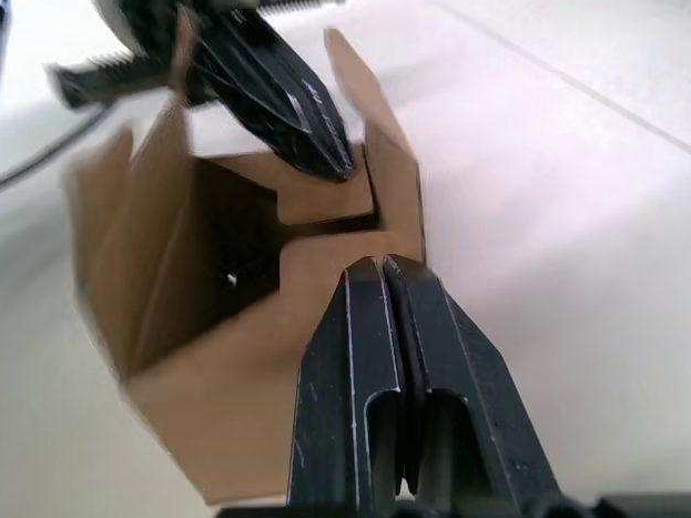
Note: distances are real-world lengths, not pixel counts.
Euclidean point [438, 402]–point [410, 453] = 0.4 in
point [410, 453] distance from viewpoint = 2.5 in
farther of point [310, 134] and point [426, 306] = Point [310, 134]
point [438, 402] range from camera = 2.3 in
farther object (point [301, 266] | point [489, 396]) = Point [301, 266]
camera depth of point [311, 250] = 4.6 in
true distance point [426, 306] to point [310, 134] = 3.0 in
